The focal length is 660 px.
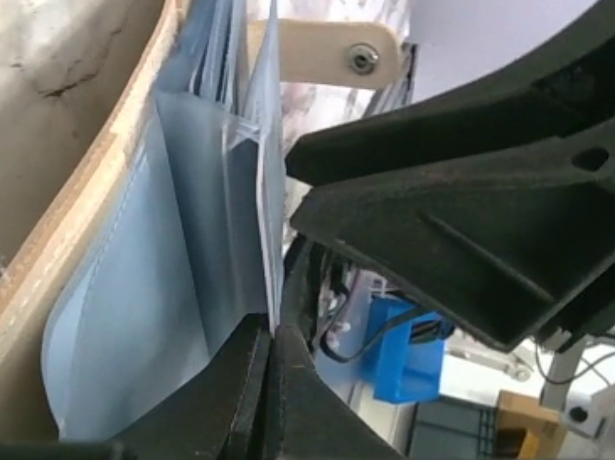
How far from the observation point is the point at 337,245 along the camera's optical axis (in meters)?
0.193

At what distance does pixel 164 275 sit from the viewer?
0.111 metres

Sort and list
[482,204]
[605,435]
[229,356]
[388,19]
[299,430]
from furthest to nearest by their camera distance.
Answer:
[605,435], [388,19], [482,204], [229,356], [299,430]

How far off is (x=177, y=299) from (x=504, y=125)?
0.136 meters

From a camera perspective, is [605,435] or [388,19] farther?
[605,435]

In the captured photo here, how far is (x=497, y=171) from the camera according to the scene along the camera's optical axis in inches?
7.10

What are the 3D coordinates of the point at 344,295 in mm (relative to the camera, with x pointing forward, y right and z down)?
(501, 28, 50)

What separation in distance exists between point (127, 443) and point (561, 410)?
38.00 inches

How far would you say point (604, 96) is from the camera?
21.1 cm

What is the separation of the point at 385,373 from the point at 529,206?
75.7 cm

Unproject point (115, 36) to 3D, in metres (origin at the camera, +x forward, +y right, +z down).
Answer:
(0.139, -0.040, -0.041)

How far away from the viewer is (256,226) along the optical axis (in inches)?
4.74

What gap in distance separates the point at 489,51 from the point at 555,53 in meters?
0.538

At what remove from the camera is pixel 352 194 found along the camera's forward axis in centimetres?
18.5

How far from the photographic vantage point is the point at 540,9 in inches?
26.83

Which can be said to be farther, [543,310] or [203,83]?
[543,310]

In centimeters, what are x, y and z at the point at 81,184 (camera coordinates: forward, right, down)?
(9.1, -3.1, -0.6)

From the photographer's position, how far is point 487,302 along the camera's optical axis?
8.03 inches

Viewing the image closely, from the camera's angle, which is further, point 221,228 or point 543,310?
point 543,310

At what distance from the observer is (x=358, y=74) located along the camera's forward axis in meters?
0.197

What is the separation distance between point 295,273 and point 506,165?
213 mm

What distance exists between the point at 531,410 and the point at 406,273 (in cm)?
274.3

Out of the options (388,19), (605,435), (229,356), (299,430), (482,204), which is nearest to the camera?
(299,430)
